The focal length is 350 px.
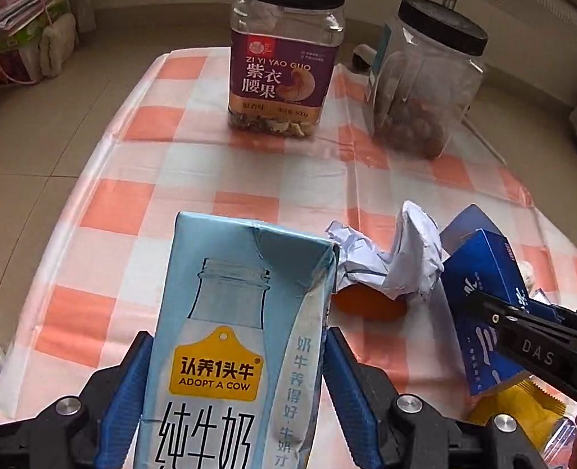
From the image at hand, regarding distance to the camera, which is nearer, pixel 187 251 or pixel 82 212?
pixel 187 251

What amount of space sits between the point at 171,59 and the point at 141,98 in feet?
0.31

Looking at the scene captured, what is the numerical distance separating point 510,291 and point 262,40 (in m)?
0.27

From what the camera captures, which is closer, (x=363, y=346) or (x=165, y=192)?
(x=363, y=346)

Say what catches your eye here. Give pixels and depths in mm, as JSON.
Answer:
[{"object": "checked tablecloth", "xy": [145, 201], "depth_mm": 285}, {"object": "purple-labelled nut jar", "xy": [282, 54], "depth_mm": 268}]

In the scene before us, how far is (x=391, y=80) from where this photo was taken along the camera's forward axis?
0.31 m

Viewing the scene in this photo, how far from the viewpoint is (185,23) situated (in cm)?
102.6

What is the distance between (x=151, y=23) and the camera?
3.297 feet

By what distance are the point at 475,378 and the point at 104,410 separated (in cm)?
23.5

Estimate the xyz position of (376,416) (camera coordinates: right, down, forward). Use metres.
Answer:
(0.022, 0.042, 0.071)

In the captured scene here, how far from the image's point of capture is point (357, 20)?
1037 millimetres

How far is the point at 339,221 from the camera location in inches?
11.80

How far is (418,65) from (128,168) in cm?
29.2

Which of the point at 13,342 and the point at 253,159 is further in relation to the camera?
the point at 253,159

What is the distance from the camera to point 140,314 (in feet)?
0.75

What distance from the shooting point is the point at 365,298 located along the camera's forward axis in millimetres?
244

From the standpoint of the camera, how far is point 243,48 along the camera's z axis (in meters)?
0.26

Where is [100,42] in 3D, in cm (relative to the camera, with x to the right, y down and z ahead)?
(-61.8, -68.3, 93.8)
